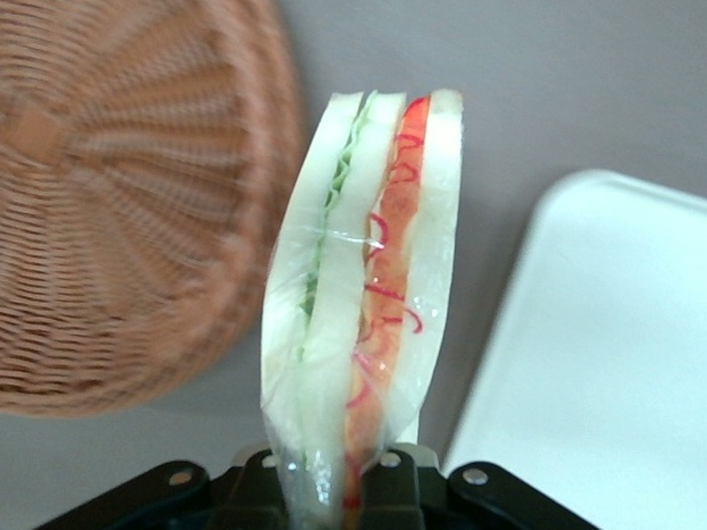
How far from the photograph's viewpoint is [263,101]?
0.227 meters

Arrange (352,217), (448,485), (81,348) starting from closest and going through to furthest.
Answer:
1. (448,485)
2. (352,217)
3. (81,348)

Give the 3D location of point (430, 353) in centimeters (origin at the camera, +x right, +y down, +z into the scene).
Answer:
(1.9, 2.2, 12.8)

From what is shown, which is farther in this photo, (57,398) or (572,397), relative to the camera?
(572,397)

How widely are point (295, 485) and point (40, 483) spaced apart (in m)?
0.344

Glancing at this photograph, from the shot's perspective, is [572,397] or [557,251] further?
[572,397]

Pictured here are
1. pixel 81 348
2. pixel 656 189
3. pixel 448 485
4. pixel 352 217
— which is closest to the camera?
pixel 448 485

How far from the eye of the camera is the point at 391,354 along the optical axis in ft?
0.407

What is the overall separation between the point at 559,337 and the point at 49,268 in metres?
0.304

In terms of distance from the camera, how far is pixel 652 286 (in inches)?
11.39

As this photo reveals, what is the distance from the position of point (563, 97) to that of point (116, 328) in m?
0.284

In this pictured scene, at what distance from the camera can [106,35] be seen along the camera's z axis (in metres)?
0.265

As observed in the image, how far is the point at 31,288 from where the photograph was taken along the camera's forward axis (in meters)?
0.312

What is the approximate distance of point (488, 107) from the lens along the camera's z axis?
272 mm

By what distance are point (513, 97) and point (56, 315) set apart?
0.962 ft

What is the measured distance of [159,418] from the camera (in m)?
0.346

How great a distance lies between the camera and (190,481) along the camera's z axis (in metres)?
0.111

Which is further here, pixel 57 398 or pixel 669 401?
pixel 669 401

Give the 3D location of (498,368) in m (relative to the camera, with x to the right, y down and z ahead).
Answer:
(0.090, 0.063, 0.312)

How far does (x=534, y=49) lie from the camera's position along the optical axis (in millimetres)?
261

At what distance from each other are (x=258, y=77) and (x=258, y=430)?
22.5 cm

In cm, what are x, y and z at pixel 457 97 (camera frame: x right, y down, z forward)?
(3.6, -5.8, 17.5)
